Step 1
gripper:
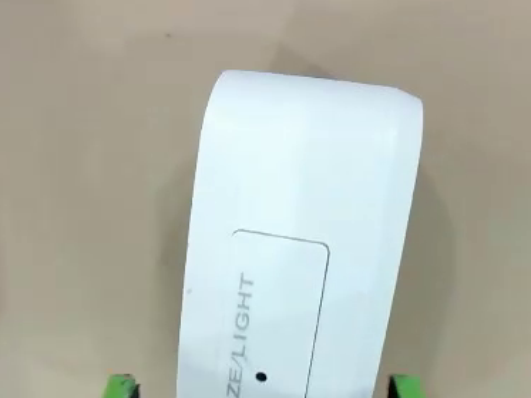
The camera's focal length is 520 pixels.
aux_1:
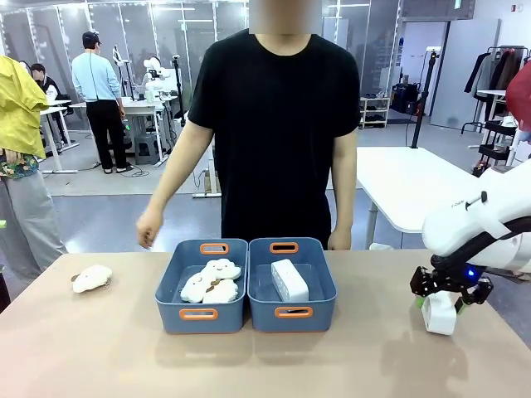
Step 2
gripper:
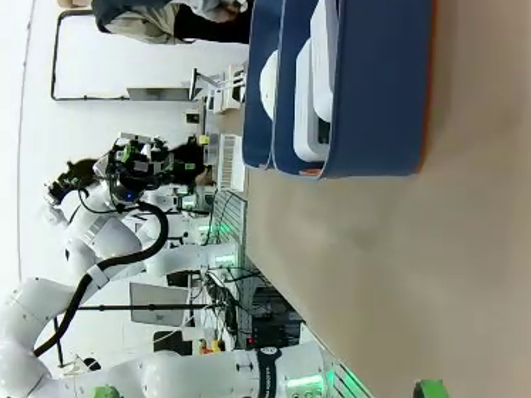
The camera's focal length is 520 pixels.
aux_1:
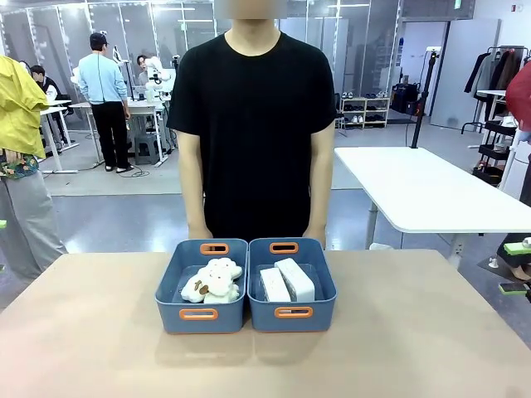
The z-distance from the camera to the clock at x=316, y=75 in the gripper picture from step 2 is 20.0 inches.
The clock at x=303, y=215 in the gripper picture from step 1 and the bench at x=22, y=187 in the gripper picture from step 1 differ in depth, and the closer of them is the clock.
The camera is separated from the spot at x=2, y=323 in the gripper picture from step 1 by 7.7 inches.
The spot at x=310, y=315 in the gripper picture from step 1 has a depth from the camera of 4.3 inches.
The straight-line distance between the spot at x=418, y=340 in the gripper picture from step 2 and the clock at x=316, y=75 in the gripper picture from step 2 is 10.9 inches.
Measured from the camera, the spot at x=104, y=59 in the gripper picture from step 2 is 201.3 inches away.
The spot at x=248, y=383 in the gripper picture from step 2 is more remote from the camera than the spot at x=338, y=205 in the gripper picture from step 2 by 15.2 inches.
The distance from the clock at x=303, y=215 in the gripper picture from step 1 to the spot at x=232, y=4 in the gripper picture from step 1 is 3.9 inches.
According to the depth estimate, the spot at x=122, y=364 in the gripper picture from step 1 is 7.6 inches from the camera.
